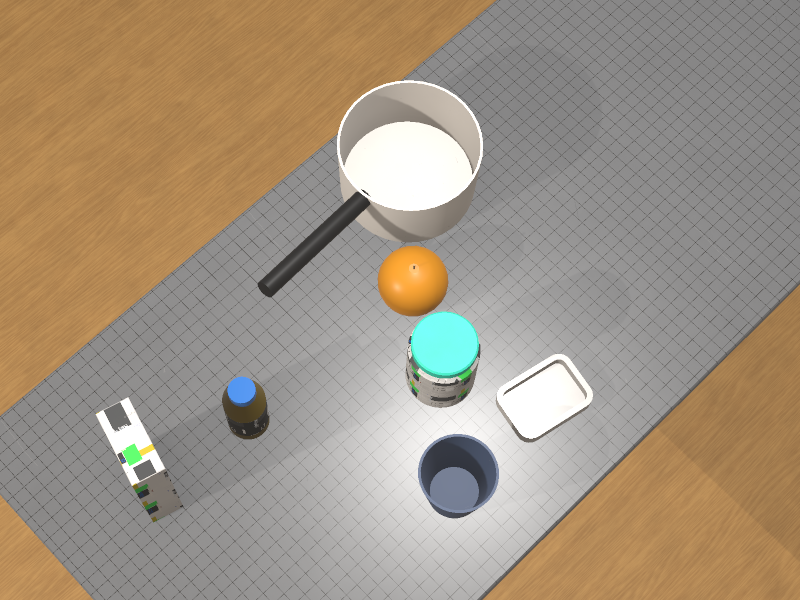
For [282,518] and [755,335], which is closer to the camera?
[282,518]

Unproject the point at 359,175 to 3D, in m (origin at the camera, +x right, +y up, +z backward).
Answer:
(-0.049, 0.152, -1.789)

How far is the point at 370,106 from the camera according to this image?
1755 millimetres

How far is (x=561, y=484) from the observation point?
65.21 inches

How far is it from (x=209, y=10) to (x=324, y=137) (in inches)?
13.47

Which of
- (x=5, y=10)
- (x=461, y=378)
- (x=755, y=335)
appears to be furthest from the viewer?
(x=5, y=10)

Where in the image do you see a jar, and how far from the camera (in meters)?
(442, 359), 1.587 meters

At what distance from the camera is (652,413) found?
5.544 ft

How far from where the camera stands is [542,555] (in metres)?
2.369

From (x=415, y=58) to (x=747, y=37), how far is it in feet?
3.051

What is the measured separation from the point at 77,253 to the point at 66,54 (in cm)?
40.0

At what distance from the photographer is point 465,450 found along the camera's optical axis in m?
1.616

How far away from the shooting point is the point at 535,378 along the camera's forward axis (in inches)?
66.89

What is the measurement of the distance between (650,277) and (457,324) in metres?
0.285

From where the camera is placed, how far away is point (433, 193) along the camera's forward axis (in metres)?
1.782

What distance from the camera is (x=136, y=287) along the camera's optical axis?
8.278 feet

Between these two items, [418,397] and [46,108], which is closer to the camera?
[418,397]

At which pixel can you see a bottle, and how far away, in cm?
[246,408], 158.6 cm

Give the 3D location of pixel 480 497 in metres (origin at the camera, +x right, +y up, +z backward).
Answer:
(0.089, -0.219, -1.629)
